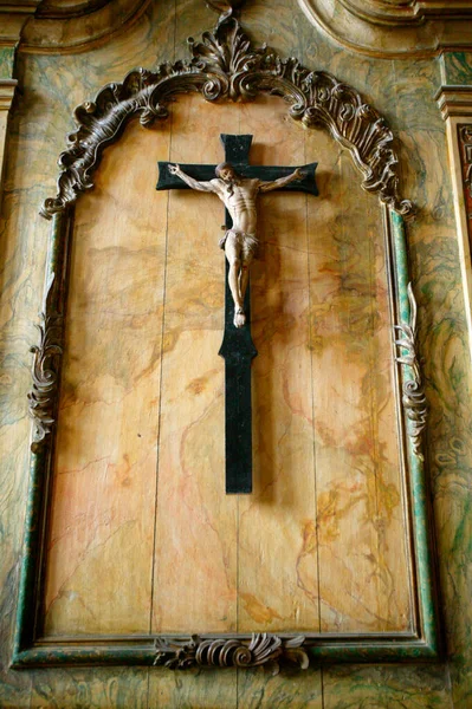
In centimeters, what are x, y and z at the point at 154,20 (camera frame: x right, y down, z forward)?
(-40, -165, 333)

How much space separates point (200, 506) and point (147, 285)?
992mm

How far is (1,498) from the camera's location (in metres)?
2.73

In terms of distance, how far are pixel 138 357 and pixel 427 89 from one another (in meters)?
1.92

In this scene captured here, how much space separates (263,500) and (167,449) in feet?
1.47

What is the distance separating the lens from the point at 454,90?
3.24 metres

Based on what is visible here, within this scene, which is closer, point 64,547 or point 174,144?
point 64,547

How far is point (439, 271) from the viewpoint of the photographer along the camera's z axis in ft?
10.1

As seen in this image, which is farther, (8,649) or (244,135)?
(244,135)

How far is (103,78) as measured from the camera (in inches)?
128

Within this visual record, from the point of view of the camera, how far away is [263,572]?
2.69 m

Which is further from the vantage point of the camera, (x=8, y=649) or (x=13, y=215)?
(x=13, y=215)

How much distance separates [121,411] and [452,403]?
4.65 ft

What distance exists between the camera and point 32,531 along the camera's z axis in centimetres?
266

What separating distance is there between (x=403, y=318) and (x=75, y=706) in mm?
2041

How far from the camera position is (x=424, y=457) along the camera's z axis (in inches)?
111

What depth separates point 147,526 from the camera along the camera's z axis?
2.72 meters

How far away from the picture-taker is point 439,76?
3.31 m

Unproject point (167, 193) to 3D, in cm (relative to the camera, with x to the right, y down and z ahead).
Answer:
(-32, -75, 312)

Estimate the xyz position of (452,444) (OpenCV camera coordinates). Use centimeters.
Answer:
(92, 38, 286)

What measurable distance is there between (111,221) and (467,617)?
2.25 metres
